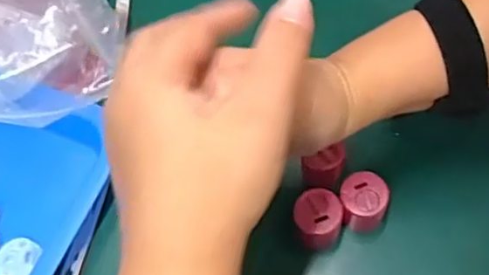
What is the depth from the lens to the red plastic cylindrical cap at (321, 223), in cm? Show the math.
Opposite edges: (318, 188), (318, 251)
True size parallel to the image plane ≈ 3.9 cm
Size in pixels = 251 − 188 = 63 px
Focal length ≈ 600 px
Distance from the camera = focal length × true size ÷ size in pixels = 600 × 3.9 ÷ 63 = 37.1 cm
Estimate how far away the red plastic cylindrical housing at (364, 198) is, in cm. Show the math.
Opposite edges: (364, 171), (364, 233)
True size parallel to the image plane ≈ 3.9 cm
Size in pixels = 233 − 171 = 62 px
Distance from the camera = focal length × true size ÷ size in pixels = 600 × 3.9 ÷ 62 = 37.7 cm
